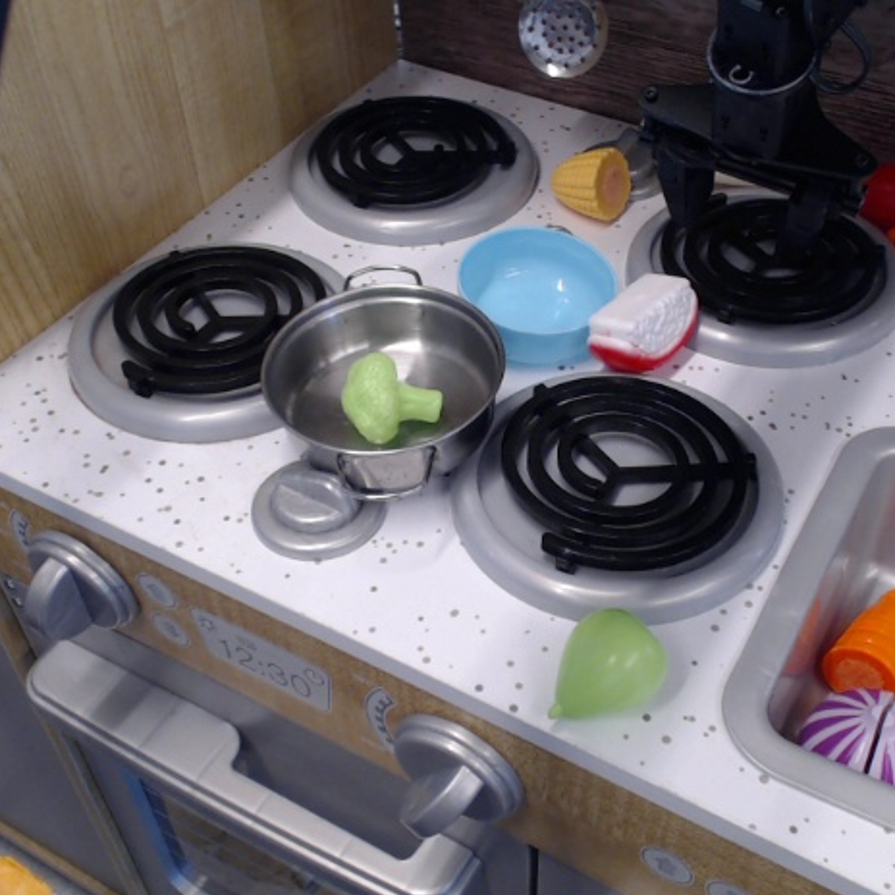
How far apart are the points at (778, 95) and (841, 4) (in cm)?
3.7
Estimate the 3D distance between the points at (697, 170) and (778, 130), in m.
0.073
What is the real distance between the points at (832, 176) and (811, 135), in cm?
1.9
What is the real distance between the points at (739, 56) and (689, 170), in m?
0.085
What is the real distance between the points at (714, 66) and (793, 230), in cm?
9.4
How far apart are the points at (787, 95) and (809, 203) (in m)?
0.060
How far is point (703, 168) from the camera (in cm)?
54.1
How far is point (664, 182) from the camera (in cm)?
52.2
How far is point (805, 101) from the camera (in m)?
0.488
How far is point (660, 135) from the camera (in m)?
0.506
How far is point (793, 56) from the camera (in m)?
0.432
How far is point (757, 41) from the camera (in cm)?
42.3
